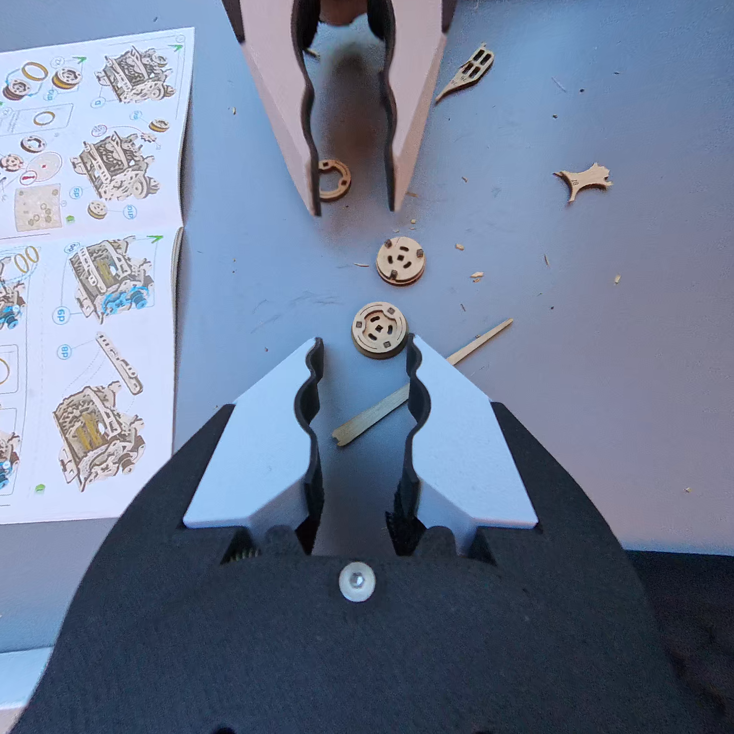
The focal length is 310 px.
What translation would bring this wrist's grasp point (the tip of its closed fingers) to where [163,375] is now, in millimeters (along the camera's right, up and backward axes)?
(-105, -19, -6)

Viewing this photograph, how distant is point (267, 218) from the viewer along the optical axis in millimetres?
175

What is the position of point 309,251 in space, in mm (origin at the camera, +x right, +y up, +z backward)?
(-32, 63, -169)

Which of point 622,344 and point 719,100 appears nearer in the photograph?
point 622,344

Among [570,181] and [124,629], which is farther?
[570,181]

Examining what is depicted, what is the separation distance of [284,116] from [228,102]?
0.342 ft

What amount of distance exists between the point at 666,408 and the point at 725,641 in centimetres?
8.4

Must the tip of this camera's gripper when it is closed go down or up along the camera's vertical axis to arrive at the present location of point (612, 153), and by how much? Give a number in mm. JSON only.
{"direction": "up", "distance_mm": 102}

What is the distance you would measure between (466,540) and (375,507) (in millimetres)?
83

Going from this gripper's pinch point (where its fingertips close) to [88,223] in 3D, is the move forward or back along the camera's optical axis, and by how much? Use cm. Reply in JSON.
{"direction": "forward", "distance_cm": 2.6}

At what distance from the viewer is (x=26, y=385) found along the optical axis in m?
0.162

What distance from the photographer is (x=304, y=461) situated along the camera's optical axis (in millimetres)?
75

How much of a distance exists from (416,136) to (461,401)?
12.3 cm

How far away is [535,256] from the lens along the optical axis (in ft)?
0.526

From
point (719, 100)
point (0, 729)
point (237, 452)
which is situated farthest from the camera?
point (719, 100)

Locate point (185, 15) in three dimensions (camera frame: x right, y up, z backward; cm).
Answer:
(-12.4, 24.0, -21.1)

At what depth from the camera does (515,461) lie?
0.075 m

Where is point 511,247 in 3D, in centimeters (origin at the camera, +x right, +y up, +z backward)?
(7.6, 6.3, -16.2)

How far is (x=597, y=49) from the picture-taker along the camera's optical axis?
18.3 cm

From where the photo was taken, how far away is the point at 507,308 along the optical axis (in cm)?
15.6

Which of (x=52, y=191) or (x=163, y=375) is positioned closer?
(x=163, y=375)

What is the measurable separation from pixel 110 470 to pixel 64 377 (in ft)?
0.185

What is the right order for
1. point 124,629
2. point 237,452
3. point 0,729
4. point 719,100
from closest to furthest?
point 124,629, point 237,452, point 0,729, point 719,100

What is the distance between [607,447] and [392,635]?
142mm

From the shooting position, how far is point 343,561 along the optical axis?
53 millimetres

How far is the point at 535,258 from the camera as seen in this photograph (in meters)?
0.160

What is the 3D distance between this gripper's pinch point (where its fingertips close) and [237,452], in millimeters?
89
